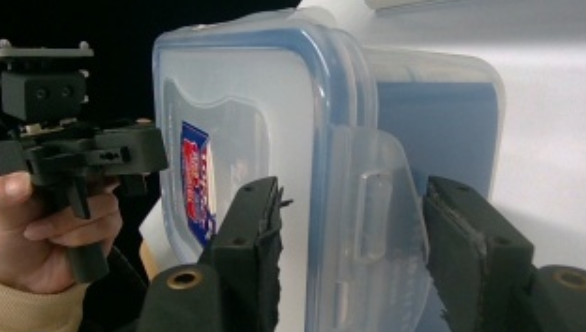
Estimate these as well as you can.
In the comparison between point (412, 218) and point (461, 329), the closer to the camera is point (461, 329).
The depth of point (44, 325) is 29 cm.
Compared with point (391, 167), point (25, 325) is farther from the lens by 20 cm.
